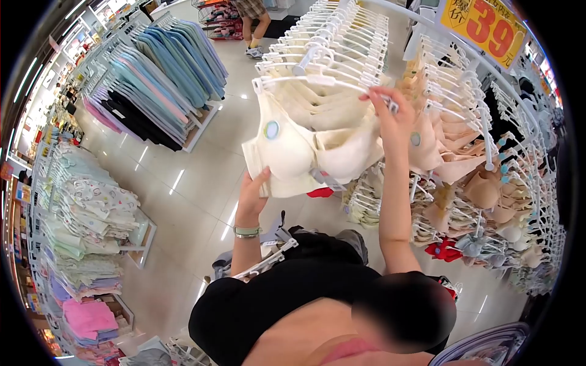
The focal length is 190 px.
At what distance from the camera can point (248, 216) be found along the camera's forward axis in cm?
39.0

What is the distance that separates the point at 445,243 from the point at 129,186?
10.048 feet

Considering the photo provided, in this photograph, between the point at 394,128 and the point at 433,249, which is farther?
the point at 433,249

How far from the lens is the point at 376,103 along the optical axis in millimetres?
249

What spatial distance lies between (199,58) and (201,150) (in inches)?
35.76

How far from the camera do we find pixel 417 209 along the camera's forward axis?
2.801ft

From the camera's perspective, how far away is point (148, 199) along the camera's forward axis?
5.546 feet

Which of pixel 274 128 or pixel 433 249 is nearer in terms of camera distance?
pixel 274 128

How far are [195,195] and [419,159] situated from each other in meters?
1.75

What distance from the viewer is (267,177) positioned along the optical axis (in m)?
0.38

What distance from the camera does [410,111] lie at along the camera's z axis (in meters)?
0.23

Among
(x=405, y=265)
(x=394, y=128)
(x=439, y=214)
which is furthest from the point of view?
(x=439, y=214)

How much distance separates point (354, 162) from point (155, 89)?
4.039ft

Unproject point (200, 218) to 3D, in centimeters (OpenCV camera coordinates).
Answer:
(-75.3, 33.8, 155.2)

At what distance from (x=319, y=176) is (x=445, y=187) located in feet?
2.25

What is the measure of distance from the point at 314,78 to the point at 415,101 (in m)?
0.27

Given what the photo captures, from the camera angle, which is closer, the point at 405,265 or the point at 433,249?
the point at 405,265

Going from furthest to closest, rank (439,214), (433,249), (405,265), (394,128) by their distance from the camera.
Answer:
(433,249)
(439,214)
(405,265)
(394,128)

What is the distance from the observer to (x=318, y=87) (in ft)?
1.54

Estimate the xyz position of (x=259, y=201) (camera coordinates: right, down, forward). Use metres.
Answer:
(-0.054, 0.043, 0.400)

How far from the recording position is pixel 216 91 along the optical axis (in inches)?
52.77

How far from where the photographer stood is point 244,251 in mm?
419

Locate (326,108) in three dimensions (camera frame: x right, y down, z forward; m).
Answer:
(0.103, -0.182, 0.434)
